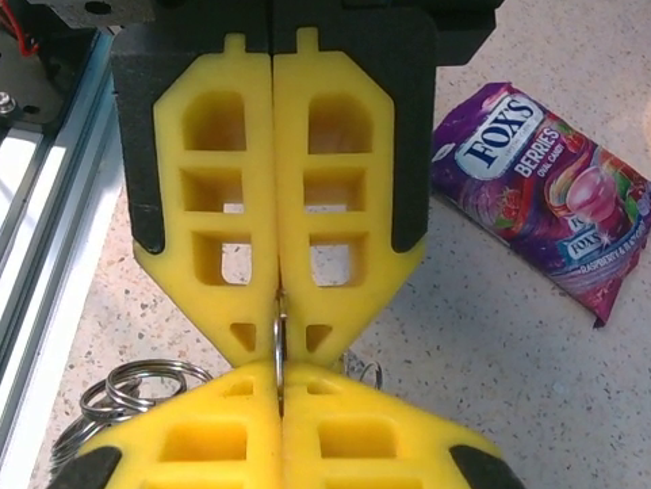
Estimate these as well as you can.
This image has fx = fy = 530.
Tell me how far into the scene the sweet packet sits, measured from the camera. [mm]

358 millimetres

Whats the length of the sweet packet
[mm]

162 millimetres

